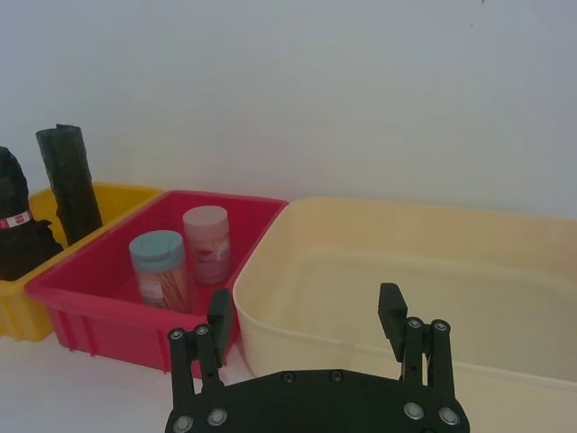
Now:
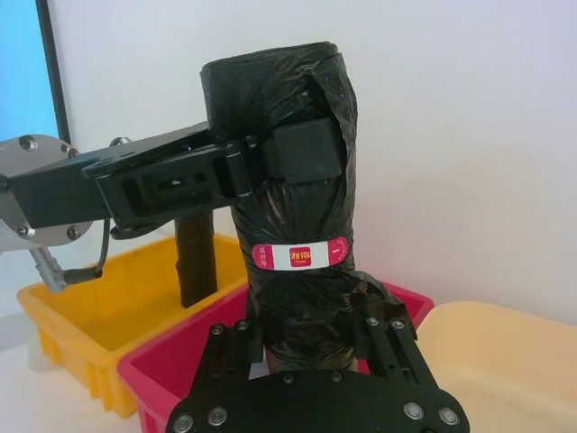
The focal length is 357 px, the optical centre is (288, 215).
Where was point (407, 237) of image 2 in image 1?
[266, 159]
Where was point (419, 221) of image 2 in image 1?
[273, 144]
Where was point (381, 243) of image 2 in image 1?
[247, 167]
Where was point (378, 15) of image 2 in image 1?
out of view
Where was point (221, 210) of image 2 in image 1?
[92, 161]
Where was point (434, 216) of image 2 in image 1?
[284, 139]
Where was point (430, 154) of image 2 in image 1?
[274, 87]
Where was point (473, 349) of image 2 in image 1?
[321, 232]
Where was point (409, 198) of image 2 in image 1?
[263, 126]
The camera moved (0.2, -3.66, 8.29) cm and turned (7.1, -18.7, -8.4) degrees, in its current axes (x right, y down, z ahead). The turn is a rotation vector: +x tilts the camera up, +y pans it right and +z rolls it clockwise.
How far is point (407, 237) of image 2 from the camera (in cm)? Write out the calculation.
Match in image 1: (266, 159)
Lens distortion: small
Without the rotation = (266, 159) rotated by (-7.1, 18.7, 8.4) degrees = (390, 209)
Shift in y = 209 − 237 = -28 px
Pixels from centre = 209 − 215 = -6 px
Depth = (focal length × move down − pixels from centre × move ahead) / shift = (357 × (-3.66) − (-6) × 8.29) / (-28) = (-1306.62 − (-49.74)) / (-28) = -1256.88 / (-28) = 44.9 cm
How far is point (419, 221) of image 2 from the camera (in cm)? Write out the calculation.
Match in image 1: (273, 144)
Lens distortion: small
Without the rotation = (273, 144) rotated by (-7.1, 18.7, 8.4) degrees = (399, 195)
Shift in y = 195 − 221 = -26 px
Pixels from centre = 195 − 215 = -20 px
Depth = (focal length × move down − pixels from centre × move ahead) / shift = (357 × (-3.66) − (-20) × 8.29) / (-26) = (-1306.62 − (-165.8)) / (-26) = -1140.82 / (-26) = 43.9 cm
